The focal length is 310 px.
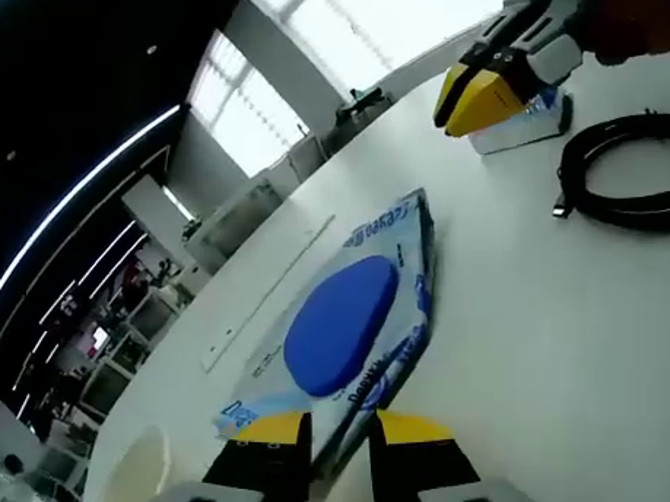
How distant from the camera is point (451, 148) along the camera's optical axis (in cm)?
46.8

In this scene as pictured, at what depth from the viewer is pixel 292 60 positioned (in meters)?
2.762

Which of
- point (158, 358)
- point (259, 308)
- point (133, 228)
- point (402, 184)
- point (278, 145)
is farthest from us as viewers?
point (133, 228)

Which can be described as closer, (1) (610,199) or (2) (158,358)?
(1) (610,199)

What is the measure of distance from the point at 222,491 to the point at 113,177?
216.71 inches

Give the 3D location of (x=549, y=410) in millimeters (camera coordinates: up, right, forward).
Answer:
(-63, 86, 89)

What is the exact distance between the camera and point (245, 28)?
274.2cm

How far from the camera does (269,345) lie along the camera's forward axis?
0.270m

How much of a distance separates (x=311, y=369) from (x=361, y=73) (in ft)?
9.528

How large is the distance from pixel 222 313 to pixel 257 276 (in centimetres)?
8.9

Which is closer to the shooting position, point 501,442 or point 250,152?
point 501,442

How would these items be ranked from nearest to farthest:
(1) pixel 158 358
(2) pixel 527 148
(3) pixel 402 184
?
(2) pixel 527 148 → (3) pixel 402 184 → (1) pixel 158 358

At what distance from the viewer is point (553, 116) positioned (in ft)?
0.794

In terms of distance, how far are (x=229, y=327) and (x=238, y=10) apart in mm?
3732

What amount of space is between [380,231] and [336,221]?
0.238 metres

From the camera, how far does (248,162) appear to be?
4.327 m

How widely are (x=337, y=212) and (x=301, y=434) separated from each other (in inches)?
18.60

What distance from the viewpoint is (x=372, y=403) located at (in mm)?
145

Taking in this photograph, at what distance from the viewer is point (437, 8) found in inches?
66.92

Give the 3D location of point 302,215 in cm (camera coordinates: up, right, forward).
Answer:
(8.5, -7.7, 73.4)

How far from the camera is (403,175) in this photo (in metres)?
0.495

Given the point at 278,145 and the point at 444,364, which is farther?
the point at 278,145

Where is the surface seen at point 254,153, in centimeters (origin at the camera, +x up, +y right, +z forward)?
(137.9, -114.3, 414.5)
